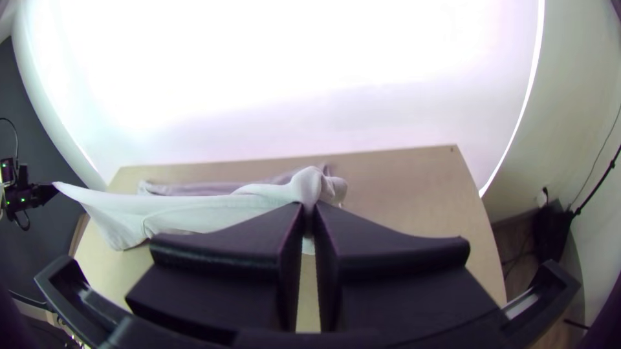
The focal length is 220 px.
**Question:** Pixel (364, 50) further away than pixel (414, 151)? Reply YES or NO.
**Answer:** NO

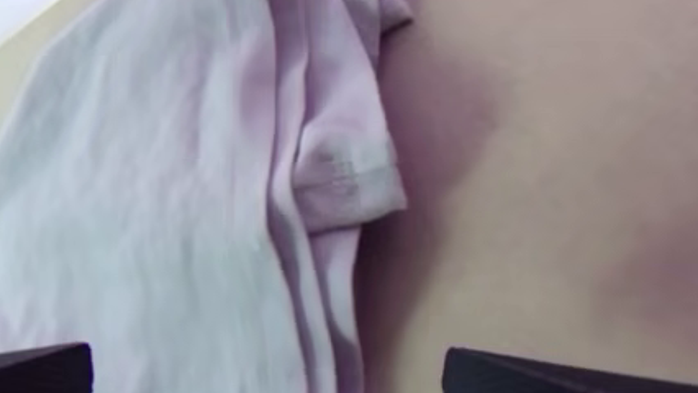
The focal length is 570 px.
**Question:** Pixel (579, 298) further away than pixel (251, 164)? Reply YES or NO.
**Answer:** NO

